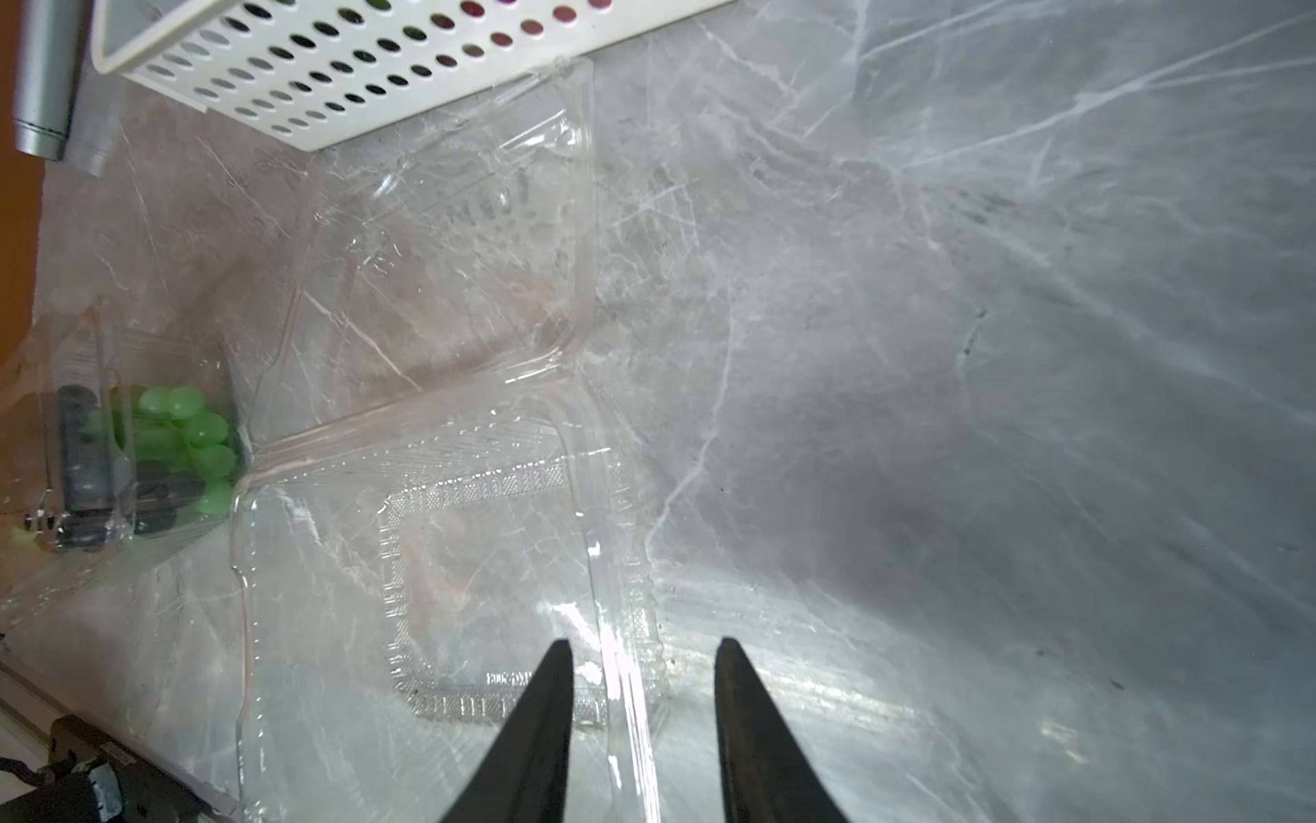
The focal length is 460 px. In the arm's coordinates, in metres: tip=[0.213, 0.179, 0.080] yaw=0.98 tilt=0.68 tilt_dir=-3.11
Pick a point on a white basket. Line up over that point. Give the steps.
White basket: pixel (312, 70)
Where the gripper would land: (734, 573)
Offset right in the image ~ -0.175 m
Offset up in the image ~ 0.193 m
Image right, in the arm's axes = (cos(yaw), sin(yaw)) = (cos(0.98), sin(0.98)) = (0.557, 0.830)
Image up, in the arm's axes = (-sin(yaw), cos(yaw)) = (-0.830, 0.557)
Move = offset right * image right + offset up * image up = -0.175 * (0.557, 0.830) + 0.193 * (-0.830, 0.557) = (-0.258, -0.038) m
Goal = tip + move = (0.213, 0.179) + (-0.258, -0.038) = (-0.045, 0.141) m
Length of the move = sqrt((-0.258)**2 + (-0.038)**2) = 0.261 m
Already lined up (within 0.02 m)? 0.261 >= 0.02, so no
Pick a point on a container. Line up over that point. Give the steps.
Container: pixel (120, 450)
Where the gripper would land: (734, 573)
Offset right in the image ~ -0.299 m
Offset up in the image ~ 0.034 m
Image right, in the arm's axes = (cos(yaw), sin(yaw)) = (cos(0.98), sin(0.98)) = (0.557, 0.830)
Image up, in the arm's axes = (-sin(yaw), cos(yaw)) = (-0.830, 0.557)
Move = offset right * image right + offset up * image up = -0.299 * (0.557, 0.830) + 0.034 * (-0.830, 0.557) = (-0.195, -0.229) m
Goal = tip + move = (0.213, 0.179) + (-0.195, -0.229) = (0.018, -0.050) m
Length of the move = sqrt((-0.195)**2 + (-0.229)**2) = 0.301 m
Already lined up (within 0.02 m)? 0.301 >= 0.02, so no
